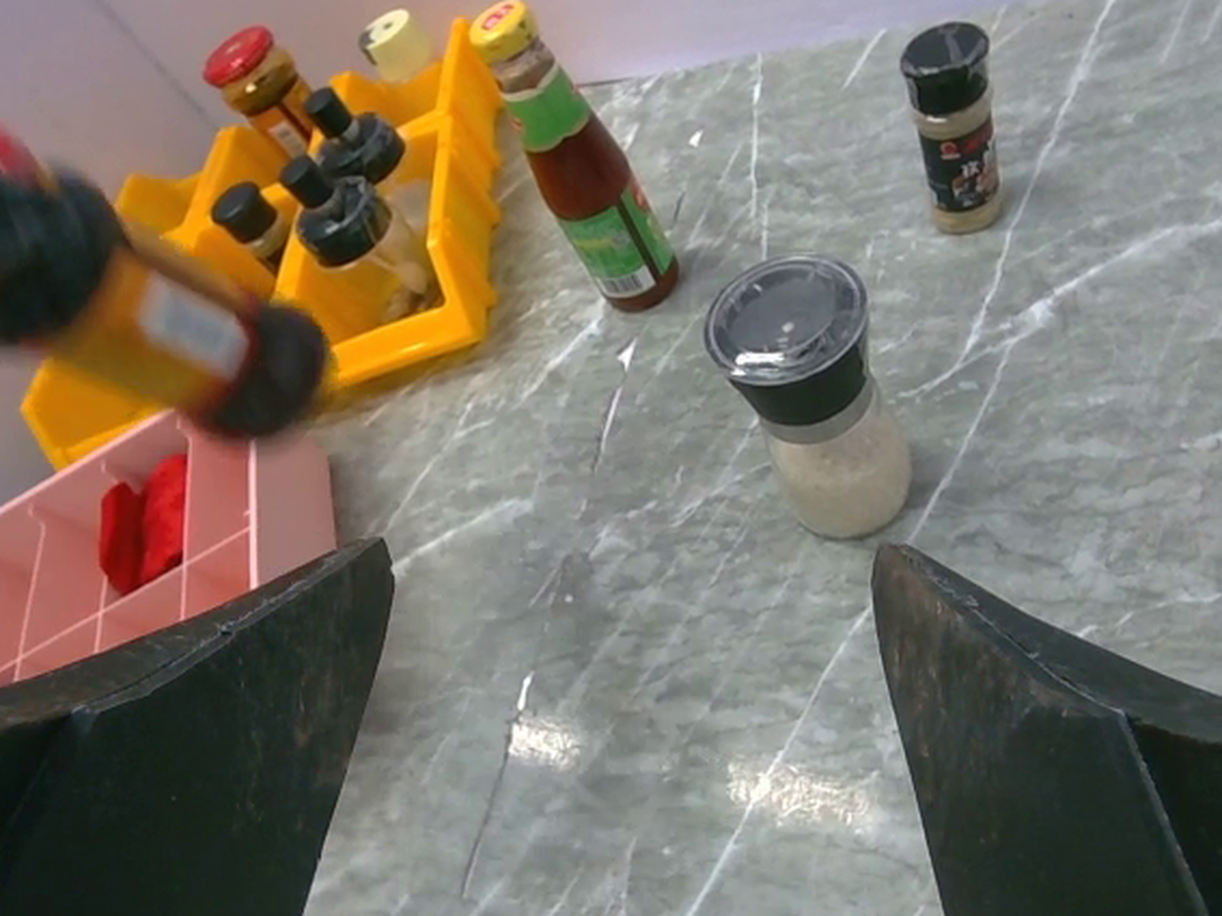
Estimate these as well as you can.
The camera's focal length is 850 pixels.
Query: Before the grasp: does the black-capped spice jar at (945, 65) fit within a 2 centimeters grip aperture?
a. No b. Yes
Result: a
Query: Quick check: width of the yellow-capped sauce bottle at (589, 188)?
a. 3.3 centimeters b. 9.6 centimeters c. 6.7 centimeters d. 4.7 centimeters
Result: d
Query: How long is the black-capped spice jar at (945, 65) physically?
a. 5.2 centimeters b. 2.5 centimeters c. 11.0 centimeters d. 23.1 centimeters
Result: c
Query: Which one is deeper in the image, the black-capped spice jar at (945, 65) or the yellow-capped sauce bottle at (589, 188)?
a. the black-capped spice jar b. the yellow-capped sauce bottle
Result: b
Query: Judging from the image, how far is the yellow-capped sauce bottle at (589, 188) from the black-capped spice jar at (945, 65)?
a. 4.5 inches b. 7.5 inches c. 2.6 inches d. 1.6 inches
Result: b
